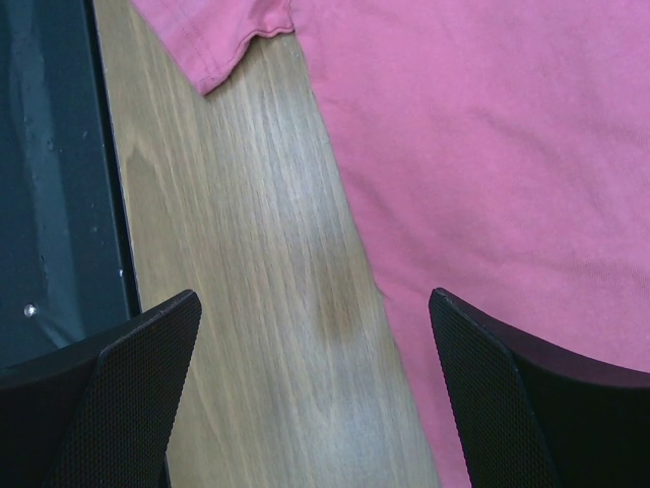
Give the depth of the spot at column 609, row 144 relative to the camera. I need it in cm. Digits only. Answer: 19.8
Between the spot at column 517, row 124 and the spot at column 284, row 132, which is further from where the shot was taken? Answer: spot at column 284, row 132
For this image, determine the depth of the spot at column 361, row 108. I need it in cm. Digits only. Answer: 23.0
